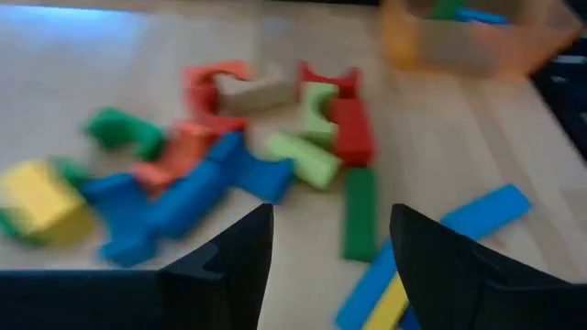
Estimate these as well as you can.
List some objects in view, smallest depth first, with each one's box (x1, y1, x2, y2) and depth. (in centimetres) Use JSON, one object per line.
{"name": "yellow rectangular block", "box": [362, 273, 408, 330], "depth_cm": 18.5}
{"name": "yellow cube block", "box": [0, 160, 94, 245], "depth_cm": 19.6}
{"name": "blue rectangular block", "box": [146, 160, 229, 238], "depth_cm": 21.2}
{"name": "blue rectangular block", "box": [336, 184, 531, 330], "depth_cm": 23.1}
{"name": "light green block", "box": [266, 133, 341, 189], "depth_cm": 23.3}
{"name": "green rectangular block", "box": [343, 168, 377, 262], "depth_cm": 23.5}
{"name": "red rectangular block", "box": [330, 98, 375, 167], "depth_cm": 24.3}
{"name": "red arch block", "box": [185, 60, 252, 136], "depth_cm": 26.3}
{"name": "light green block", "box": [302, 82, 338, 148], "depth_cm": 27.0}
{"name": "beige wooden block", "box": [219, 63, 294, 115], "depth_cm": 28.2}
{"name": "red arch block", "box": [296, 61, 360, 98], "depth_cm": 28.3}
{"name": "orange translucent bin", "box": [382, 0, 582, 76], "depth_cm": 30.5}
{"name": "blue rectangular block", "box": [455, 8, 508, 25], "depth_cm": 36.0}

